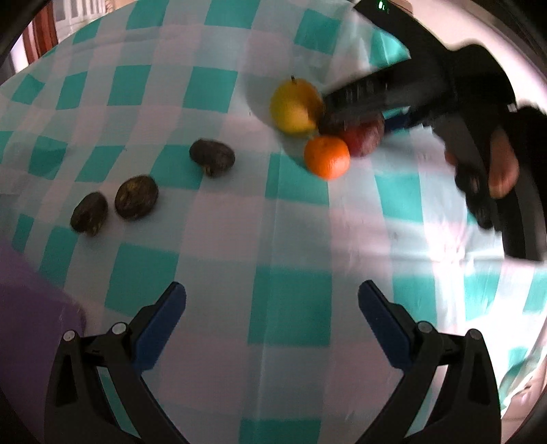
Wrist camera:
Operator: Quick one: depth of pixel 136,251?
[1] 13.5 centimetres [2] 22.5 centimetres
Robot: [1] 13.5 centimetres
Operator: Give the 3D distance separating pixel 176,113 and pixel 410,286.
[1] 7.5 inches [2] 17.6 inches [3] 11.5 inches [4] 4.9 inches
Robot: [3] 11.5 inches
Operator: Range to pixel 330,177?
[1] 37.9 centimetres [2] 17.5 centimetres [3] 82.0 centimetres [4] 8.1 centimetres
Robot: [2] 17.5 centimetres
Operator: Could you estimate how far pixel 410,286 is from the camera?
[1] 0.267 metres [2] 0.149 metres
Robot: [2] 0.149 metres
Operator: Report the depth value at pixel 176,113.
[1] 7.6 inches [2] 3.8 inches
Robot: [1] 7.6 inches
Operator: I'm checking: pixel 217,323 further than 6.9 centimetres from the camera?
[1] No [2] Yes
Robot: [2] Yes
